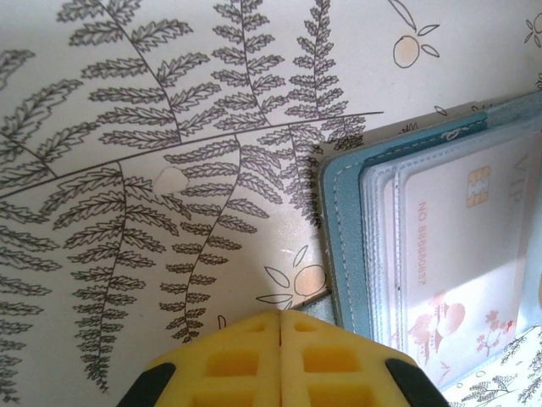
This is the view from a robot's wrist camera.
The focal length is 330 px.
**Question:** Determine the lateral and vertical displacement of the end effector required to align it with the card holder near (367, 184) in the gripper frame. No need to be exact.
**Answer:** 22 mm right, 39 mm up

